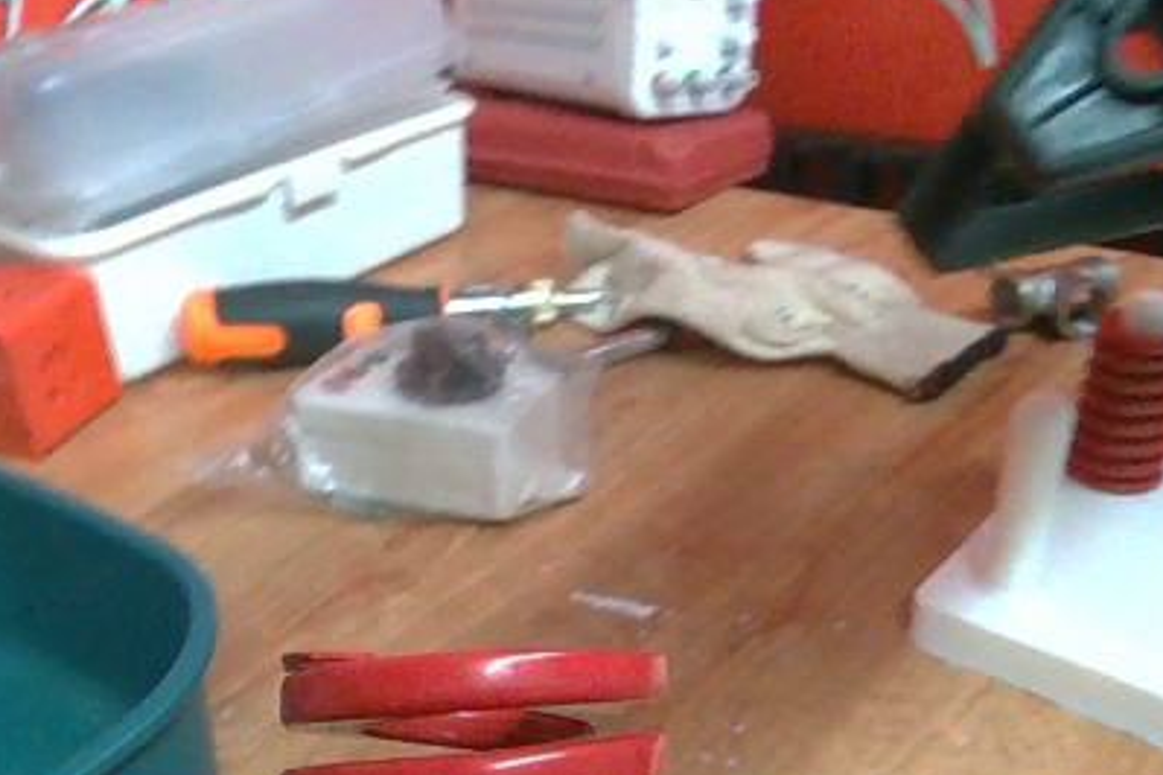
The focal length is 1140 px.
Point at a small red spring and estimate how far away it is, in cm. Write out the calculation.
Pixel: (1138, 374)
Endpoints: (1106, 491), (1157, 308)
Span in pixels = √((1157 - 1106)² + (491 - 308)²) = 190 px
Physical span ≈ 5.7 cm
Distance = focal length × physical span / span in pixels = 1140 × 5.7 / 190 = 34.2 cm
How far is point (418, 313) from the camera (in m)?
0.507
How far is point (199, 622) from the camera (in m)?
0.249
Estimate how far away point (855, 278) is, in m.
0.514
